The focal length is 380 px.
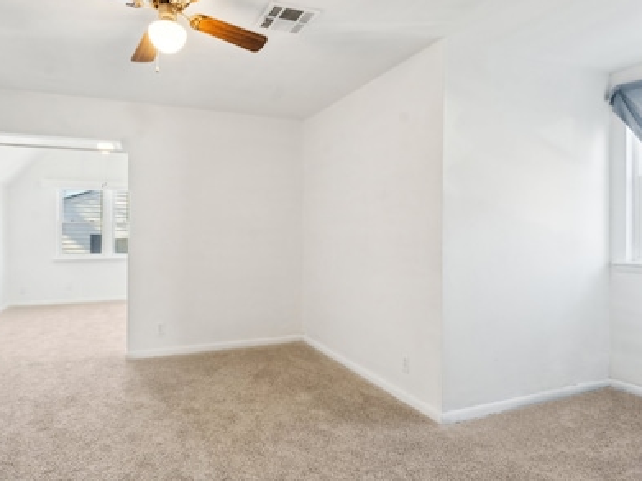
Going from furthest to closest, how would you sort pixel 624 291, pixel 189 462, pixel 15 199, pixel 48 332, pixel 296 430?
pixel 15 199, pixel 48 332, pixel 624 291, pixel 296 430, pixel 189 462

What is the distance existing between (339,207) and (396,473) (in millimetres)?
2331

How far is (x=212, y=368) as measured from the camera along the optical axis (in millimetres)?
3262

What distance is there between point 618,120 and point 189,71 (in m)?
3.37

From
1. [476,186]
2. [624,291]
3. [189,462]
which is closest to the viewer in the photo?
[189,462]

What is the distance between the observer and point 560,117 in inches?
123

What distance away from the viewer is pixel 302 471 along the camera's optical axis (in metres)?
1.86

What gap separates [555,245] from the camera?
10.1ft

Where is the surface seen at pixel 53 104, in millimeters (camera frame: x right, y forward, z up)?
(-2434, 3181, 1219)

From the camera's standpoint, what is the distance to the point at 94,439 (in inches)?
78.7

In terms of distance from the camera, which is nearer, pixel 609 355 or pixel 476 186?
pixel 476 186

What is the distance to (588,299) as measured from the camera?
3.24m

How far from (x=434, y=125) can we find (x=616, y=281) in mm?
2028

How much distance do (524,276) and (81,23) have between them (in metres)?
3.31

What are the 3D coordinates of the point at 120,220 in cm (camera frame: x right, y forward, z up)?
(-373, 653, 34)

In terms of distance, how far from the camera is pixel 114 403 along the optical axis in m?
2.47

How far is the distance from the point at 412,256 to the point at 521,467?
1347 mm

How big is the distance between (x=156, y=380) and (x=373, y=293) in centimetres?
195

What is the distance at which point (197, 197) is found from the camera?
12.5 feet

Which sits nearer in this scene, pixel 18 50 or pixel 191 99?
pixel 18 50

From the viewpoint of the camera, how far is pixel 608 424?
8.76 ft

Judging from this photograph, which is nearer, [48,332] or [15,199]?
[48,332]

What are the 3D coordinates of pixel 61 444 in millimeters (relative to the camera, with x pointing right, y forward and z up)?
(-1508, 1918, -1180)
